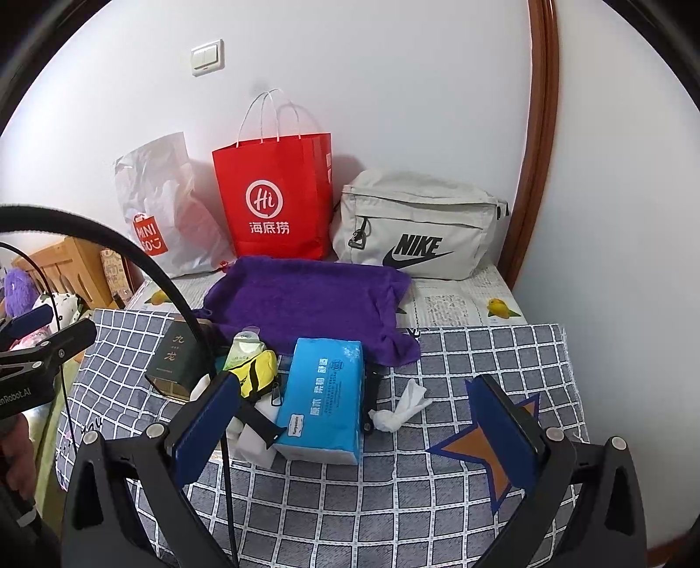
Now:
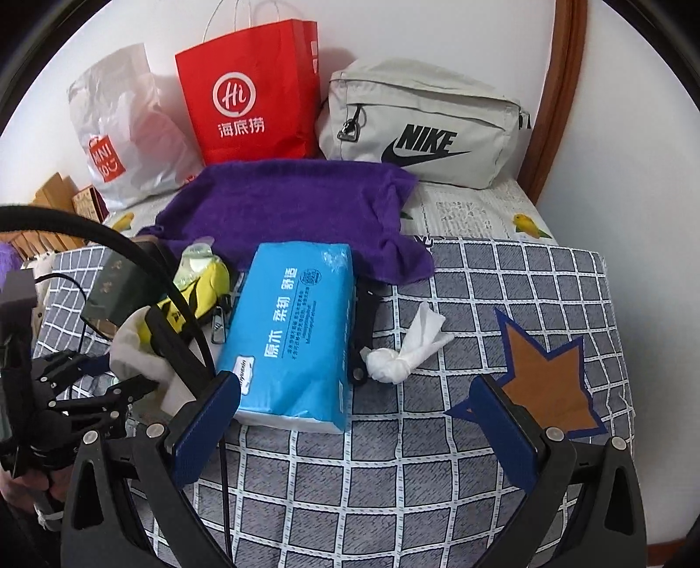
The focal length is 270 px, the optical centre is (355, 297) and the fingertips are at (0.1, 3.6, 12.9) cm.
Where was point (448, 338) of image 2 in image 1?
[428, 402]
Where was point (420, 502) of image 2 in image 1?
[409, 506]
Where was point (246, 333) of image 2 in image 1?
[296, 399]
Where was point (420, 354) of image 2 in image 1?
[409, 413]
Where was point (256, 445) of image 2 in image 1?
[297, 473]
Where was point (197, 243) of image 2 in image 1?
[246, 331]
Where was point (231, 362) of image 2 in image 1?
[287, 417]
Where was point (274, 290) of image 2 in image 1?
[313, 373]
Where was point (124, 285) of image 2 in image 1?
[187, 356]
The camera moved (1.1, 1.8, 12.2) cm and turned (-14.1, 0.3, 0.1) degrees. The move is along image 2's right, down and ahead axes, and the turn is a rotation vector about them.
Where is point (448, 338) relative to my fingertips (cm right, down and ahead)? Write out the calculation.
In image 1: (428, 402)
Lens distortion: too large to triangulate
Depth: about 22.5 cm
Right of the camera: about 8.1 cm
Down from the camera: about 3.6 cm
Offset = (right, down, depth) - fingertips = (8.1, 3.6, 22.5) - (0.1, 3.6, 12.9) = (8.0, 0.0, 9.6) cm
Between the fingers? no
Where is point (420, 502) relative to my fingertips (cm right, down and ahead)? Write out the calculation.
In image 1: (409, 506)
Lens distortion: too large to triangulate
Depth: about 14.6 cm
Right of the camera: about 4.6 cm
Down from the camera: about 14.5 cm
Offset = (right, down, depth) - fingertips = (4.6, 14.5, 14.6) - (0.1, 3.6, 12.9) = (4.5, 10.9, 1.7) cm
Between the fingers? no
